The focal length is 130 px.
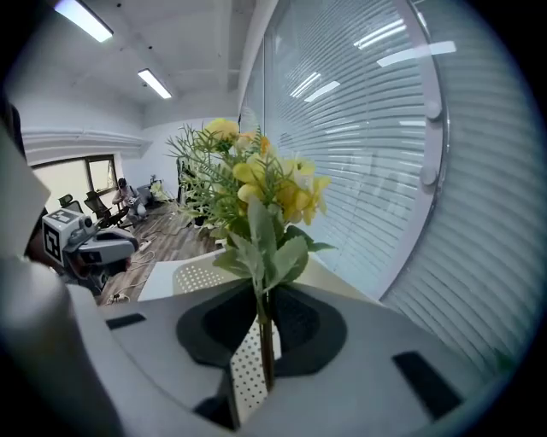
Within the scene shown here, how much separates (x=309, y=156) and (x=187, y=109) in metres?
4.42

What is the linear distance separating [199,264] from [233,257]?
0.17m

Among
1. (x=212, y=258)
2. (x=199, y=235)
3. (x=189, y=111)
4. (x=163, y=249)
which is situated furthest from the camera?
(x=189, y=111)

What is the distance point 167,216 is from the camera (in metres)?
2.60

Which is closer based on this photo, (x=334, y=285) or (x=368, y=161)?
(x=334, y=285)

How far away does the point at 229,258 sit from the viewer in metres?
0.10

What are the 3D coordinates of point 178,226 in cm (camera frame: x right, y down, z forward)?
(-173.9, 17.1, 218.6)

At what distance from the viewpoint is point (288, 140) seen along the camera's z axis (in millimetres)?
611

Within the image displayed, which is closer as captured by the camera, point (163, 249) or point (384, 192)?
point (384, 192)

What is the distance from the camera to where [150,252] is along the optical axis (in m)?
1.47

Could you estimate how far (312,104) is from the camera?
37.4 cm

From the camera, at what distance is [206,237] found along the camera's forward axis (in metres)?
1.90

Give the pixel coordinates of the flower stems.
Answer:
(261, 329)

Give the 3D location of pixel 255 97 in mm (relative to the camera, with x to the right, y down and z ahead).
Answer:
(-137, -1308, 1098)

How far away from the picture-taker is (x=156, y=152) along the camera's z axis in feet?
9.37

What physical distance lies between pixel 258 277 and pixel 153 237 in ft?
8.75

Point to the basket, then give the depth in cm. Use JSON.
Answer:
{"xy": [197, 276], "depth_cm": 22.8}

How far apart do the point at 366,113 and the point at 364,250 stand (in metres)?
0.34

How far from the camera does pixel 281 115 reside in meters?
0.63
